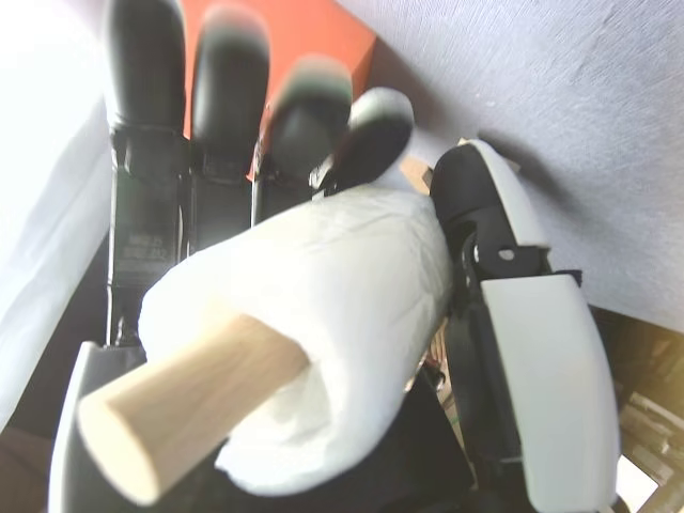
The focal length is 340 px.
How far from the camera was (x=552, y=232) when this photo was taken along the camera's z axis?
0.889ft
